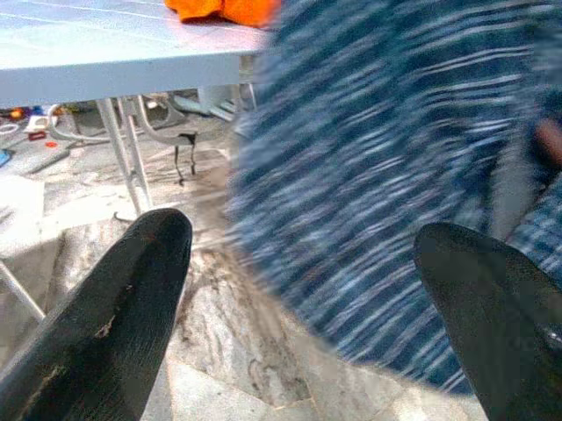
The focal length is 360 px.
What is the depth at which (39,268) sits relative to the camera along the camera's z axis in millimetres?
1094

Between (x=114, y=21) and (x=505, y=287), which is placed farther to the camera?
(x=114, y=21)

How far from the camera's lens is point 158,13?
2.061 ft

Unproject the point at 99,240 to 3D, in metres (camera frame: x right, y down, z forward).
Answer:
(-0.627, 0.104, 1.206)

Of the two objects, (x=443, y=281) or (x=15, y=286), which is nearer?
(x=443, y=281)

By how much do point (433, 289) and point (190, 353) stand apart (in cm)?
91.7

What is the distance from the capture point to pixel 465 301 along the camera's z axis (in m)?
0.08

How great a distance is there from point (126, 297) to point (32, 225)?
1.46m

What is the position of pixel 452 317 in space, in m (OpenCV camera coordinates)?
(0.040, 0.026, 0.085)

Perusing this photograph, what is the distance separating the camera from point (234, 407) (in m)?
0.81

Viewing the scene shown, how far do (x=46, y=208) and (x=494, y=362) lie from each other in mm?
1553

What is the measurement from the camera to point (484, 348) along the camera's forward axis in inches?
2.87

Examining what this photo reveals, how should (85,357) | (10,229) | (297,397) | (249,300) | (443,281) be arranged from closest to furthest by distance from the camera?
(85,357) < (443,281) < (297,397) < (249,300) < (10,229)

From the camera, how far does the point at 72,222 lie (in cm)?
126.6

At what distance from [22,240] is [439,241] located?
4.682 ft

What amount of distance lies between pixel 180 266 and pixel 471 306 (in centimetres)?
6.9

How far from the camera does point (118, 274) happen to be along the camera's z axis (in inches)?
2.57

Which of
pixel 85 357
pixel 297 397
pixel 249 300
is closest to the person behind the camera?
pixel 85 357

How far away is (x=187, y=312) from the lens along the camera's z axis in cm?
98.7

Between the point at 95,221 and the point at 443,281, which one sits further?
the point at 95,221

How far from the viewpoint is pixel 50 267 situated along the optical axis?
1103mm

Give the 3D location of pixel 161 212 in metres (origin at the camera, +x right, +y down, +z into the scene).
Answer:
(-0.032, 0.001, 0.092)

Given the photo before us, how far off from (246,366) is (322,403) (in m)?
0.20
